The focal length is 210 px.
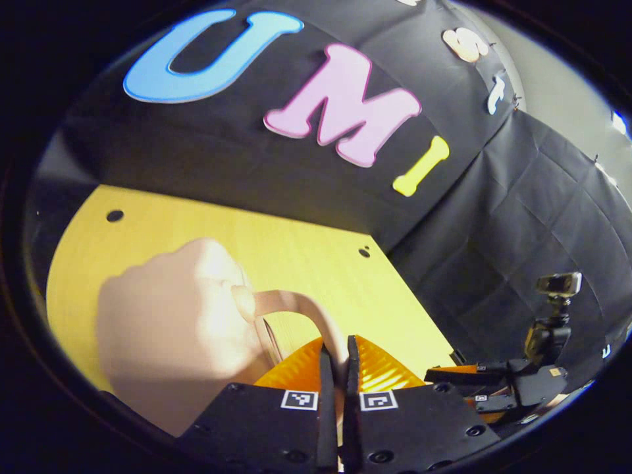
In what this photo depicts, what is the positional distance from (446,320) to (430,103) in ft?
3.567

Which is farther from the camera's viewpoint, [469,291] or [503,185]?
[469,291]

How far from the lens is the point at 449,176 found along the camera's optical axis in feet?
2.208

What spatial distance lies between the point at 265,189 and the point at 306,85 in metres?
0.334

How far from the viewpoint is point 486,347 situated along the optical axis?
67.2 cm

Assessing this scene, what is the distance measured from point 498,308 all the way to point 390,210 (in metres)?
0.753

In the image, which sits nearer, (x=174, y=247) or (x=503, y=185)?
(x=174, y=247)

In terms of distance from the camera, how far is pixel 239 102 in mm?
336

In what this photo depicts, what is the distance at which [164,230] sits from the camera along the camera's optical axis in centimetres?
43.9

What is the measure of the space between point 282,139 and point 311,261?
1.268 ft

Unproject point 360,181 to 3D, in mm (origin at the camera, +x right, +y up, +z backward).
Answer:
(131, 194, -622)

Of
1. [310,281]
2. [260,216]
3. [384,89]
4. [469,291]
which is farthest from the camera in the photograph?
[469,291]

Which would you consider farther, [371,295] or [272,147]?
[371,295]

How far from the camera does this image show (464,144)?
0.543 metres

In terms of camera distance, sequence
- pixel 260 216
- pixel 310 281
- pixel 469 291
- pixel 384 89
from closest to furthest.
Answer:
pixel 384 89, pixel 310 281, pixel 260 216, pixel 469 291

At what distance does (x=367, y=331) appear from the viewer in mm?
489

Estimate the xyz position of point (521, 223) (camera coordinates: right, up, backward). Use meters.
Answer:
(0.904, 0.078, -0.614)

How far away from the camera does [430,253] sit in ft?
3.099

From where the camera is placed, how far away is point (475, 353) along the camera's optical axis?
2.318ft

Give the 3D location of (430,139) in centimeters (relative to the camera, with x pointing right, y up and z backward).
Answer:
(33.4, 34.3, -51.8)

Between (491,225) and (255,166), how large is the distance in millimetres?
995

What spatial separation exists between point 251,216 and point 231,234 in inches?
4.59

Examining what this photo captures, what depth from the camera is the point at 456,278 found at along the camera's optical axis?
872 mm
